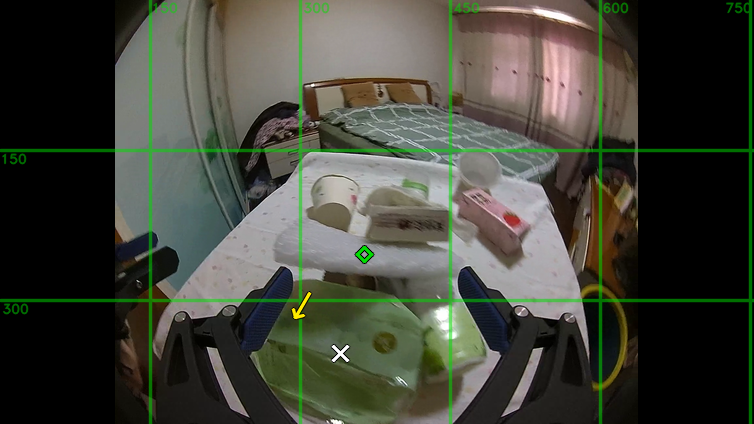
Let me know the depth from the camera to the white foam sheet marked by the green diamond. 5.9 inches
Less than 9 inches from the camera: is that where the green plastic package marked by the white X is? yep
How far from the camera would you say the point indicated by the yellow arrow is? 5.3 inches
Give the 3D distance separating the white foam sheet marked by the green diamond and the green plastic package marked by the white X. 3.1 inches
